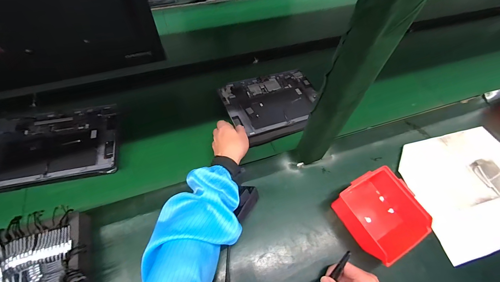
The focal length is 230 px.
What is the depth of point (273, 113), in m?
0.565
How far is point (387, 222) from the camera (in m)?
0.406
